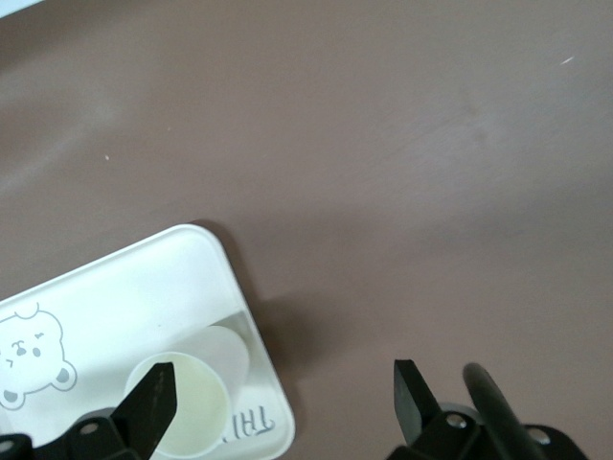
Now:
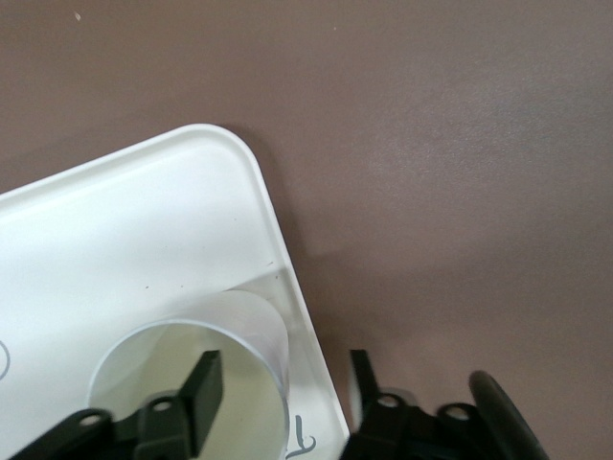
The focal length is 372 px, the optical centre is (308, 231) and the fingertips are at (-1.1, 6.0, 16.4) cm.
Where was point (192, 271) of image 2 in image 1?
[186, 315]
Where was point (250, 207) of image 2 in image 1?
[219, 273]
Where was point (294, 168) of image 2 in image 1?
[246, 245]
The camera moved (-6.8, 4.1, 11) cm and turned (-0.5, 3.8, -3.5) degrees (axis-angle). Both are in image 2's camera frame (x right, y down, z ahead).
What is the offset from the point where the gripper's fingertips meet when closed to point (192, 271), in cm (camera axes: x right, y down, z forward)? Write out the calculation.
In image 1: (186, 315)
Lens distortion: small
With the camera's turn undone = (186, 315) rotated by (0.5, -3.8, 3.5) degrees = (153, 305)
Parallax in x = 153 − 192 = -39 px
Pixels from centre = 153 − 308 = -155 px
Depth = (focal length × move right − pixels from centre × move ahead) / parallax = (372 × (-6.8) − (-155) × 11) / (-39) = (-2529.6 − (-1705)) / (-39) = -824.6 / (-39) = 21.1 cm
Right of the camera = (x − centre x) × depth / focal length = (192 − 308) × 21.1 / 372 = -6.6 cm
Down from the camera = (y − centre y) × depth / focal length = (271 − 231) × 21.1 / 372 = 2.3 cm
Offset = (right, down, depth) − fingertips = (-6.6, 2.3, 21.1) − (-1.1, 6.0, 16.4) = (-5.5, -3.7, 4.7) cm
Would closing now pinch that exact spot? no
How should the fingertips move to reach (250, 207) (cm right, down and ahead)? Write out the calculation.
In image 1: (219, 273)
Lens distortion: small
With the camera's turn undone = (219, 273) rotated by (0.5, -3.8, 3.5) degrees = (190, 264)
Parallax in x = 190 − 250 = -60 px
Pixels from centre = 190 − 308 = -118 px
Depth = (focal length × move right − pixels from centre × move ahead) / parallax = (372 × (-6.8) − (-118) × 11) / (-60) = (-2529.6 − (-1298)) / (-60) = -1231.6 / (-60) = 20.5 cm
Right of the camera = (x − centre x) × depth / focal length = (250 − 308) × 20.5 / 372 = -3.2 cm
Down from the camera = (y − centre y) × depth / focal length = (207 − 231) × 20.5 / 372 = -1.3 cm
Offset = (right, down, depth) − fingertips = (-3.2, -1.3, 20.5) − (-1.1, 6.0, 16.4) = (-2.1, -7.3, 4.1) cm
Would closing now pinch that exact spot? no
